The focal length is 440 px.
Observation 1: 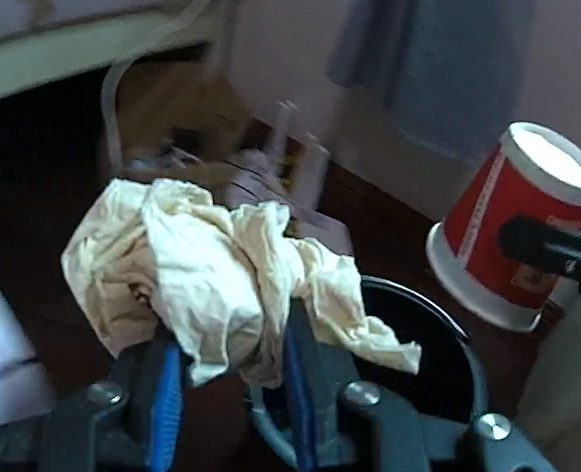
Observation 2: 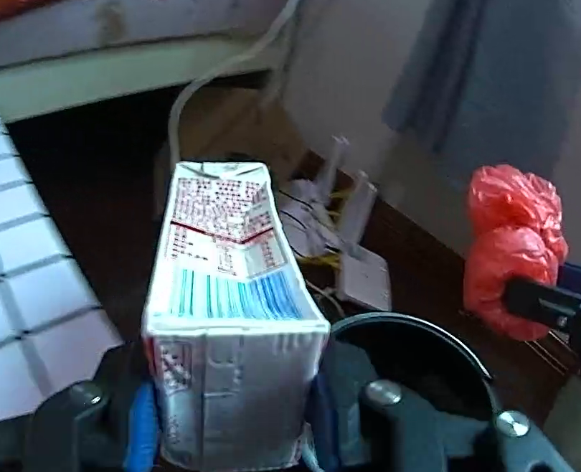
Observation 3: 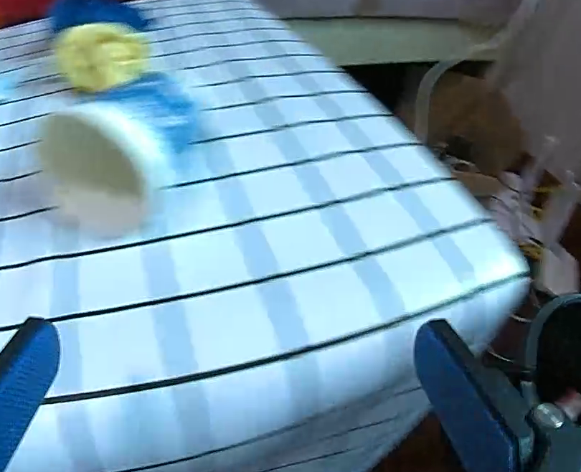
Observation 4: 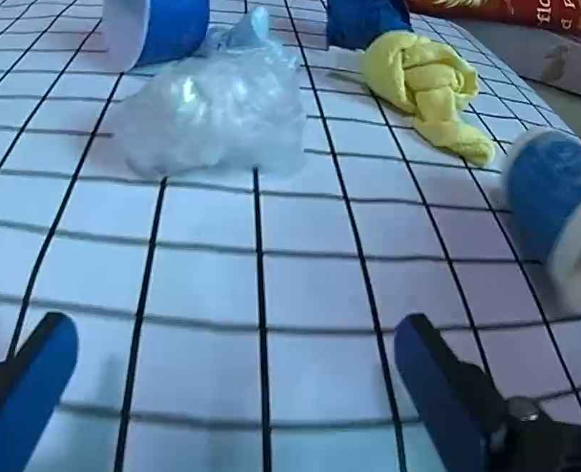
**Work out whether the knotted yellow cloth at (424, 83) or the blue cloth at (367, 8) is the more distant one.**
the blue cloth

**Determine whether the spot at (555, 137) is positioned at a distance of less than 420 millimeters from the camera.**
yep

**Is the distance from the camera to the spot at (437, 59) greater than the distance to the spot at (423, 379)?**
yep

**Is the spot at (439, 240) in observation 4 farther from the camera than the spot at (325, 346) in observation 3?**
yep

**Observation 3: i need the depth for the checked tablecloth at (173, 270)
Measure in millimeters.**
193 millimeters

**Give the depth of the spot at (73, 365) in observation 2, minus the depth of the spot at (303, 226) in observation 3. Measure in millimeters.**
-57 millimeters

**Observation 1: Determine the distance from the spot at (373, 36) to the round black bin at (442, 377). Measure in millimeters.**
477 millimeters

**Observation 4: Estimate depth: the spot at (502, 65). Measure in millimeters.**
434 millimeters

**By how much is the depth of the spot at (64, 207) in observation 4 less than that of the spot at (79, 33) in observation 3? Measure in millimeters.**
92 millimeters

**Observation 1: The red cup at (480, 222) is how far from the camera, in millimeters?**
183 millimeters

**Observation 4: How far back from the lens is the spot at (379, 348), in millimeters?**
164 millimeters

